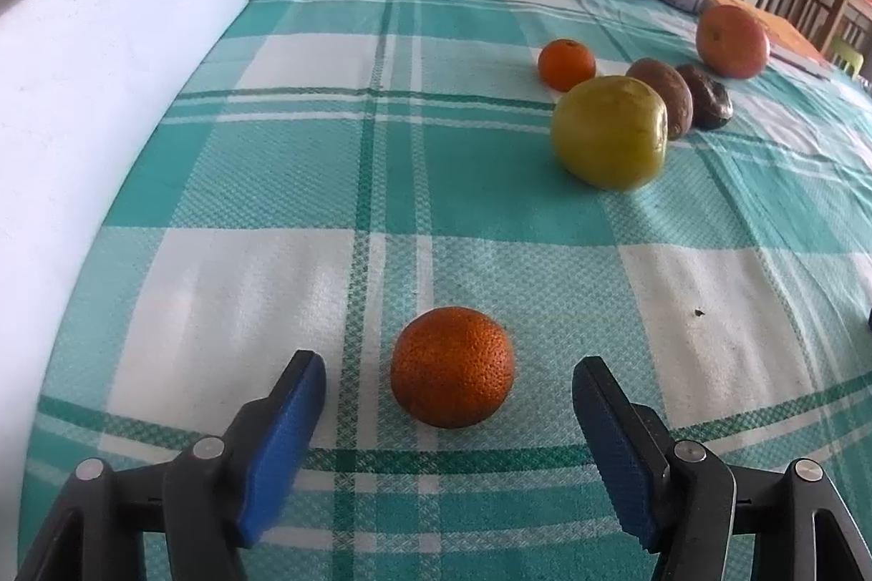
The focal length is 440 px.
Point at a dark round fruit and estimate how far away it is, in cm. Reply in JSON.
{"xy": [706, 96], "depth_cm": 22.5}
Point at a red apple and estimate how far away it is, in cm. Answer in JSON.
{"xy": [733, 42], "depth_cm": 27.6}
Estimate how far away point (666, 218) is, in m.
0.180
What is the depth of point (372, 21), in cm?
27.9
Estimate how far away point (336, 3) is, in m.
0.301
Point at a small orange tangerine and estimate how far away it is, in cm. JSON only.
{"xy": [452, 378], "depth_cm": 10.2}
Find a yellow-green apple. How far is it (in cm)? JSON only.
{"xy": [610, 132], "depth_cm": 15.6}
